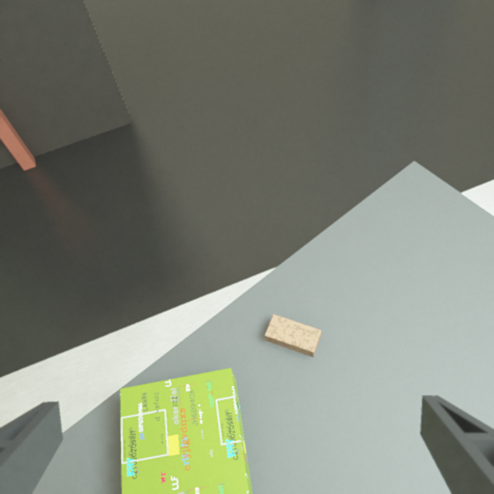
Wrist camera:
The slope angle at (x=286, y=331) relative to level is 0 degrees.
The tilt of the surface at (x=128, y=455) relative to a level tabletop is 0 degrees.
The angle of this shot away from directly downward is 33 degrees.
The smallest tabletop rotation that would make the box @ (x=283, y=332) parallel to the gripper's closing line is 23 degrees.
